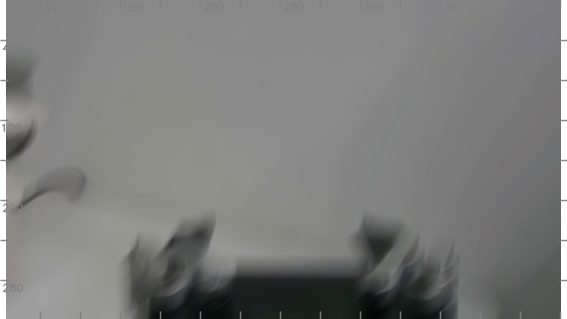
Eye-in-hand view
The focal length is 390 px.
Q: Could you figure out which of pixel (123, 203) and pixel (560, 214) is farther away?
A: Pixel (123, 203)
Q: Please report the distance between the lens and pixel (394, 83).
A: Roughly 51.8 cm
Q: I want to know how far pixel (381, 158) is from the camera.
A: Roughly 54.2 cm
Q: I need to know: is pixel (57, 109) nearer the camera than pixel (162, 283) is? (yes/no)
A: No
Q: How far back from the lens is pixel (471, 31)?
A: Roughly 48.9 cm
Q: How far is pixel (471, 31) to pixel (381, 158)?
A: Roughly 19.6 cm
